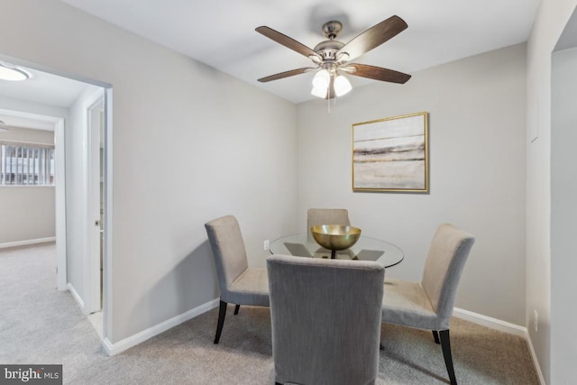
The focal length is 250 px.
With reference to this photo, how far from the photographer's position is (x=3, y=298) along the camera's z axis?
2.65 metres

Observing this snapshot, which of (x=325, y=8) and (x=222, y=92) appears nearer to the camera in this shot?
(x=325, y=8)

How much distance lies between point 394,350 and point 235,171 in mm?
2107

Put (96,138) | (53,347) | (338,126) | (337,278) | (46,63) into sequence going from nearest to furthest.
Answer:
(337,278)
(46,63)
(53,347)
(96,138)
(338,126)

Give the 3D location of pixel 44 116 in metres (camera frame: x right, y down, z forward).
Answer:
(-2.70, -0.84, 2.78)

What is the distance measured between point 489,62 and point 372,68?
120cm

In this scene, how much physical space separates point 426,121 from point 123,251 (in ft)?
9.36

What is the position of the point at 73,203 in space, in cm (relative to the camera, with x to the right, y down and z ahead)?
(-237, 12, 277)

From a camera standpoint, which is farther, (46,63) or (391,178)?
(391,178)

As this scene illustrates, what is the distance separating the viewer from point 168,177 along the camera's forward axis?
209cm

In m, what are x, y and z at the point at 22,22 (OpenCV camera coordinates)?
(-1.47, -0.94, 1.39)

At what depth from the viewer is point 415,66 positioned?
2.41 m

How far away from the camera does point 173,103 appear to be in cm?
212

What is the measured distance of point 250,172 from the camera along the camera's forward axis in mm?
2865

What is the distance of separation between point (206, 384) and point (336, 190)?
2.27 meters

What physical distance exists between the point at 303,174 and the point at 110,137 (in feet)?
7.27

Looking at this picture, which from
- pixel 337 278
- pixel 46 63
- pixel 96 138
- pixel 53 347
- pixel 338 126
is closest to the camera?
pixel 337 278

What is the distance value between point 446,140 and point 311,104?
1679mm

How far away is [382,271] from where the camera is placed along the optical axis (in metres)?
1.04

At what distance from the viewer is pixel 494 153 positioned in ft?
6.98

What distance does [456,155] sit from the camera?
2305 millimetres

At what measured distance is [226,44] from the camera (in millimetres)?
2039

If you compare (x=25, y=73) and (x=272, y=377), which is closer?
(x=272, y=377)
